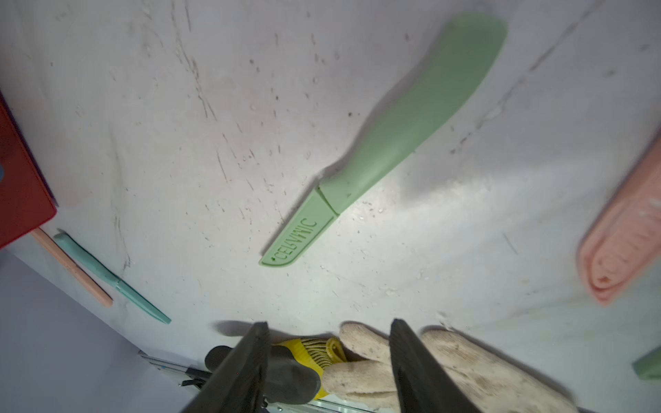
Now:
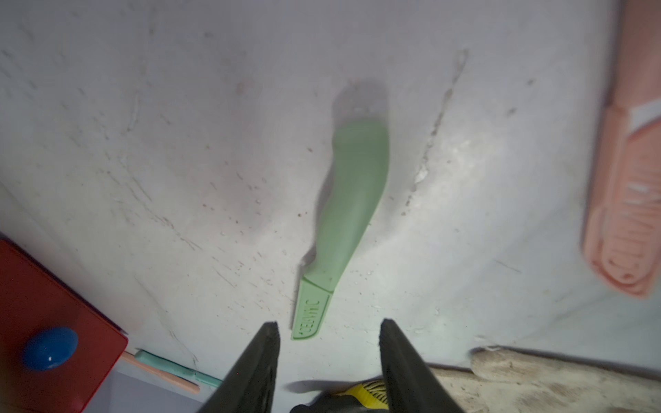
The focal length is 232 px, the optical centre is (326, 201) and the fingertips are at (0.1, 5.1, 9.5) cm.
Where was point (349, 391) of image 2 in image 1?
[284, 343]
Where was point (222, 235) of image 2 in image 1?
[249, 110]
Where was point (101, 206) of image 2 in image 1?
[120, 14]
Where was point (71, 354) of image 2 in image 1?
out of view
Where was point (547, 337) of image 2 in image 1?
[499, 330]
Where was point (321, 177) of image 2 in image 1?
[398, 77]
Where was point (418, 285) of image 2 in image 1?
[419, 240]
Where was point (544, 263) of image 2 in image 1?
[541, 249]
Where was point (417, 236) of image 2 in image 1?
[449, 183]
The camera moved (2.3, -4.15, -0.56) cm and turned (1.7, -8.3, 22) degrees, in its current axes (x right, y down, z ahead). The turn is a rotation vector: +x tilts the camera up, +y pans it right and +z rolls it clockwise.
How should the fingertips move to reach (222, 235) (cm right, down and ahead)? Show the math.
In image 1: (249, 110)
Lens distortion: small, but non-square pixels can throw off triangulation
Depth by eye: about 12.4 cm
Right of the camera = (x - centre x) * depth / focal length = (222 - 326) * 12.4 / 232 = -5.6 cm
Down from the camera = (y - centre y) * depth / focal length = (235 - 201) * 12.4 / 232 = 1.8 cm
From the fingertips = (right, down, depth) - fingertips = (-5.6, 1.8, 12.4) - (0.1, 5.1, 9.5) = (-5.7, -3.3, 2.9) cm
Would closing now pinch that exact spot? no
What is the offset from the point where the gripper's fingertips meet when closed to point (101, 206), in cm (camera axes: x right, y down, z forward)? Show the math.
In image 1: (120, 14)
Lens distortion: small, but non-square pixels can throw off triangulation
Depth by eye: about 12.8 cm
Right of the camera = (x - centre x) * depth / focal length = (101 - 326) * 12.8 / 232 = -12.4 cm
Down from the camera = (y - centre y) * depth / focal length = (206 - 201) * 12.8 / 232 = 0.3 cm
From the fingertips = (right, down, depth) - fingertips = (-12.4, 0.3, 12.8) - (0.1, 5.1, 9.5) = (-12.5, -4.8, 3.3) cm
Would closing now pinch that exact spot? no
